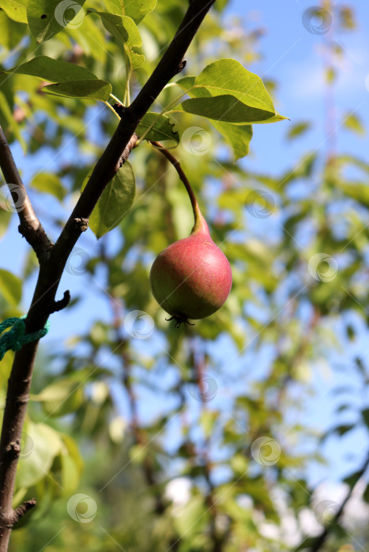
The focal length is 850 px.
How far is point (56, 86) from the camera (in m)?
0.478
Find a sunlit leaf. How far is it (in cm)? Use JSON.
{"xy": [114, 201], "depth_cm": 54.2}
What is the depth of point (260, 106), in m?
0.493
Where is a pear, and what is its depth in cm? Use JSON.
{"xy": [191, 274], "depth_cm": 50.2}
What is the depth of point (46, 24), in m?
0.491
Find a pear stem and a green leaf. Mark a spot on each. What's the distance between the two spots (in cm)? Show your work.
Pear stem: at (188, 187), depth: about 53.3 cm
Green leaf: at (227, 94), depth: about 50.2 cm
Difference across the image: about 5.7 cm
Depth difference = 53.3 - 50.2 = 3.1 cm
Distance = sqrt(difference across the image^2 + depth difference^2) = sqrt(5.7^2 + 3.1^2) = 6.5 cm
